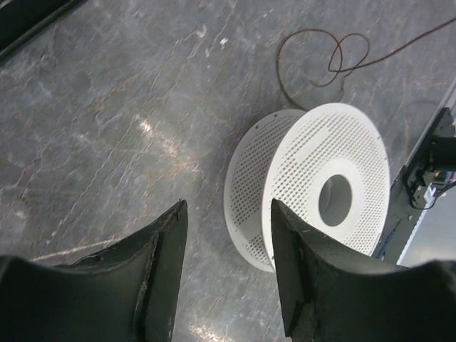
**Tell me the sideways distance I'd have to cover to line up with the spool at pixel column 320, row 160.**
Right by 3.5 inches.

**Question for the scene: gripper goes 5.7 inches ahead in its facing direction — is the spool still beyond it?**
Nope.

